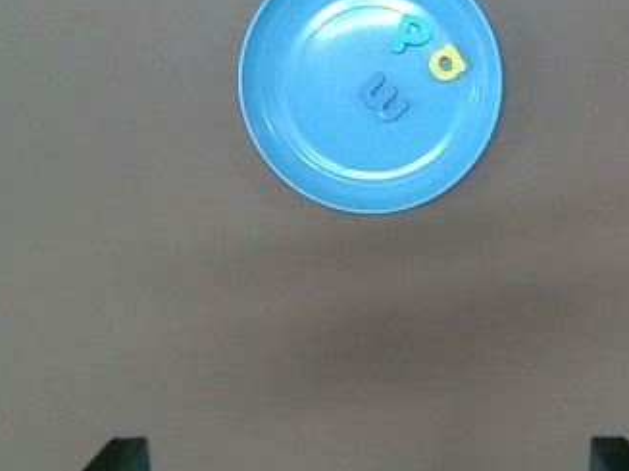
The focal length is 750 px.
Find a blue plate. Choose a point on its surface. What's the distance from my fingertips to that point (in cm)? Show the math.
Where the fingertips would meet: at (372, 453), depth: about 16.4 cm
Blue plate: at (368, 66), depth: about 57.4 cm
Ahead = object depth - fingertip depth = 57.4 - 16.4 = 41.0 cm
Right of the fingertips: about -2.9 cm
Down from the fingertips: about -14.4 cm
Straight-line distance = sqrt(ahead^2 + right^2 + down^2) = sqrt(41.0^2 + (-2.9)^2 + (-14.4)^2) = 43.6 cm
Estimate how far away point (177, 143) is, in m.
0.590
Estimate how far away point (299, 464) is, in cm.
64.0
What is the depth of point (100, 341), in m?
0.619
